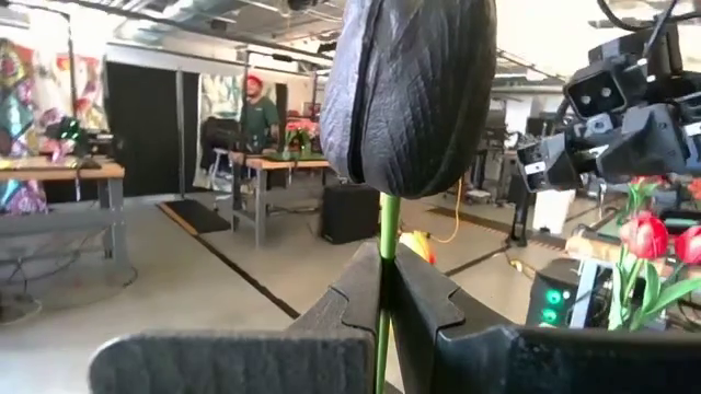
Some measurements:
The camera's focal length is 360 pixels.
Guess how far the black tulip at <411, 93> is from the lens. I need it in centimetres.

7 cm

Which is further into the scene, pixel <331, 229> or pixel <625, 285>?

pixel <331, 229>

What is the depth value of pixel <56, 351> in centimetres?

183 cm

